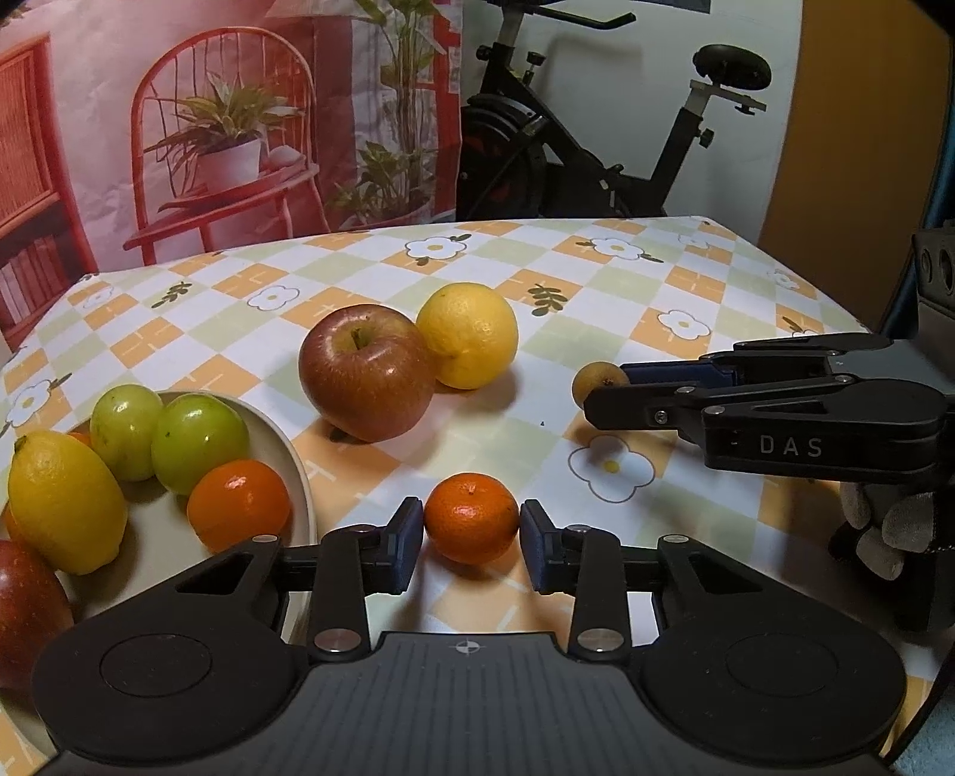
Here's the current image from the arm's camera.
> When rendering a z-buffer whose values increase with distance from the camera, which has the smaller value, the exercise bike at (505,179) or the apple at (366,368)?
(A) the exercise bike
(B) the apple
B
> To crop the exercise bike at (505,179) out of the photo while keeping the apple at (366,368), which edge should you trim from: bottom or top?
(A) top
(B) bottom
A
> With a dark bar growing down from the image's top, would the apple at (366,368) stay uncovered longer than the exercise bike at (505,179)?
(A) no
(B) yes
B
